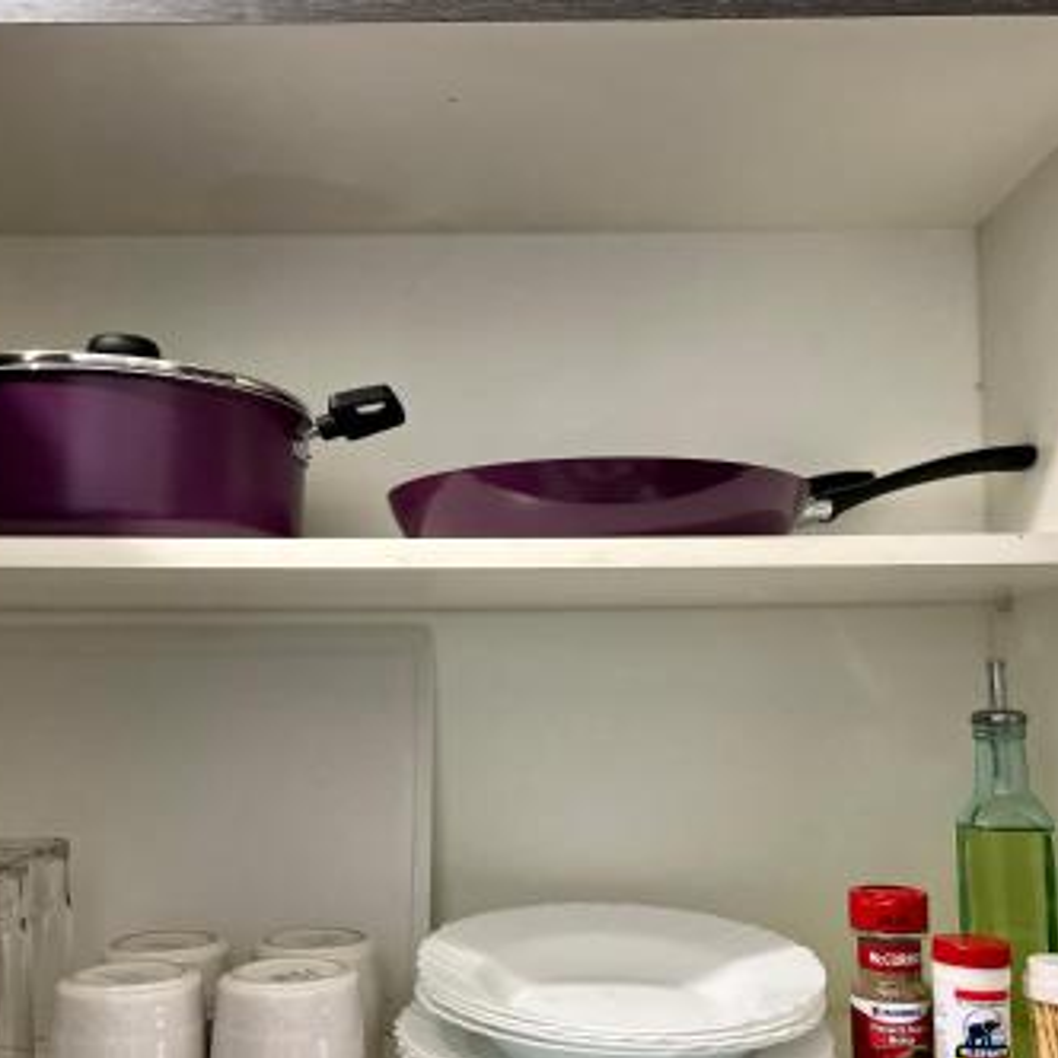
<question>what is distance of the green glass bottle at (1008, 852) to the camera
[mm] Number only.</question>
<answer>993</answer>
